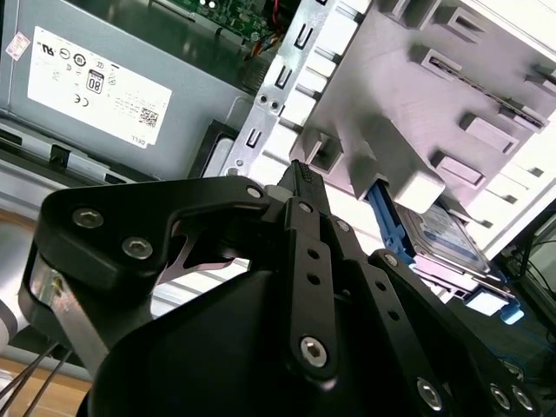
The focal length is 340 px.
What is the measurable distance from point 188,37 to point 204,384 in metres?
0.318

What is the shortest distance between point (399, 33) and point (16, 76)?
0.299 m

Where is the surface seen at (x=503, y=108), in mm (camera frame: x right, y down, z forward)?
(226, -98, 339)

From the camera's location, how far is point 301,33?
0.169 m

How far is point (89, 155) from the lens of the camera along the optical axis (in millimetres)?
215

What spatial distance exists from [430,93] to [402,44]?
56mm

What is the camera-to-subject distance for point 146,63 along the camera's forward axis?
0.627 feet

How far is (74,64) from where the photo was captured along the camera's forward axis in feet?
0.630

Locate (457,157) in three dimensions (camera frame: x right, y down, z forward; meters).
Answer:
(0.195, -0.053, 0.370)

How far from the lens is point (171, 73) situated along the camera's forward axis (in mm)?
193

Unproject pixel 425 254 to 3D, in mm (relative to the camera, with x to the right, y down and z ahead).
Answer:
(112, 36, 260)

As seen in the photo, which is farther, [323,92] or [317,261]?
[323,92]

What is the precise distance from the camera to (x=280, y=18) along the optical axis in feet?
0.593

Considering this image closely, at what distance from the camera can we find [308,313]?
7.3cm

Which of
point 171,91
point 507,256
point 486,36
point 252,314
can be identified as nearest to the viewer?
point 252,314

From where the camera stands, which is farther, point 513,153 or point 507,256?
point 507,256

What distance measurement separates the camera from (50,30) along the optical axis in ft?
0.603

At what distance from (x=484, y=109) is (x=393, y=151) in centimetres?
13.2

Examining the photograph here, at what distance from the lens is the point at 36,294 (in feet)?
0.268

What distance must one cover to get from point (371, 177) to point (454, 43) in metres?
0.143

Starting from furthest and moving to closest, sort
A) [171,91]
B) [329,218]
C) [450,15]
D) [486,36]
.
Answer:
[486,36]
[450,15]
[171,91]
[329,218]

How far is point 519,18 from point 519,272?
106.0cm

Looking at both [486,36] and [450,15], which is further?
[486,36]
